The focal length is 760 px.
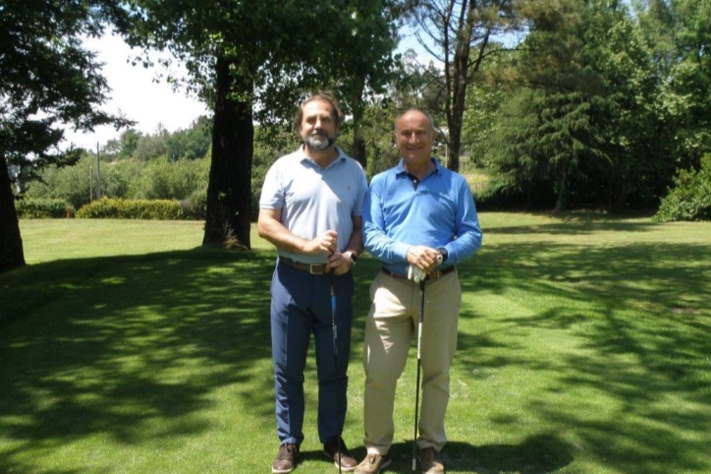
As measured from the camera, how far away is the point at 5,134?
45.0 feet

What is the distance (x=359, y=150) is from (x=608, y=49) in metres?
18.9

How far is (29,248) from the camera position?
2777cm

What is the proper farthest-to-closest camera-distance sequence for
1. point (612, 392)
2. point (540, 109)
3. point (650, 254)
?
point (540, 109)
point (650, 254)
point (612, 392)

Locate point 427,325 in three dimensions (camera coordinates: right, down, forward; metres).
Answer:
(0.39, 0.48, 4.12)

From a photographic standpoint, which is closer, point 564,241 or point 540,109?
point 564,241

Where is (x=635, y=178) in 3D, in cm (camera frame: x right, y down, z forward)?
(1591, -332, 4319)

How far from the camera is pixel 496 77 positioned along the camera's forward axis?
1183 inches

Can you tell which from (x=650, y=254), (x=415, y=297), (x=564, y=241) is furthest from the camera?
(x=564, y=241)

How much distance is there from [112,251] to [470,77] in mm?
15425

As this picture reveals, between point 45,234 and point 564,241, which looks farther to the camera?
point 45,234

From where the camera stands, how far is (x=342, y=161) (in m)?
4.29

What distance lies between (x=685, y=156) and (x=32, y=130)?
123 ft

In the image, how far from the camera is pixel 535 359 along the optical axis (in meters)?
6.73

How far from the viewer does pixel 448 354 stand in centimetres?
420

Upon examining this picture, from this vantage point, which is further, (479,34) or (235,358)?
(479,34)

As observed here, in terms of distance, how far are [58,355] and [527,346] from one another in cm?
440

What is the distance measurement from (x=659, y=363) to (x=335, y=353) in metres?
3.79

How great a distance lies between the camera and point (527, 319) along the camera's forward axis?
867cm

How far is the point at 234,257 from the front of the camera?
14.1 meters

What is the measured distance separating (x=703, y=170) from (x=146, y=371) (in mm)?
32864

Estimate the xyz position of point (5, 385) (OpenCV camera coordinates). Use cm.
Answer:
(-282, 120, 613)

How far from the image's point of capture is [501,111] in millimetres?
43781
